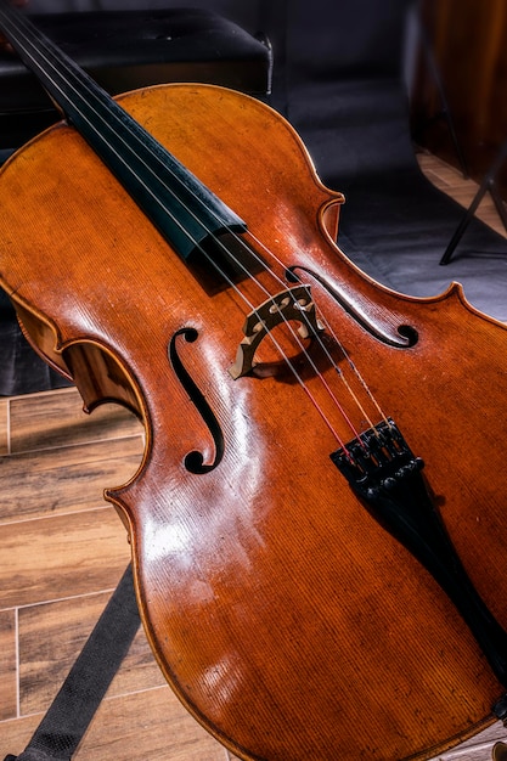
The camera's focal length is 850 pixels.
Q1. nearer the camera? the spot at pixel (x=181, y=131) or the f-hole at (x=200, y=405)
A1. f-hole at (x=200, y=405)

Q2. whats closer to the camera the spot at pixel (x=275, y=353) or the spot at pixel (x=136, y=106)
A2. spot at pixel (x=275, y=353)

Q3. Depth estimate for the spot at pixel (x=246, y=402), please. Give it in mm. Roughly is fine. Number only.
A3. 764

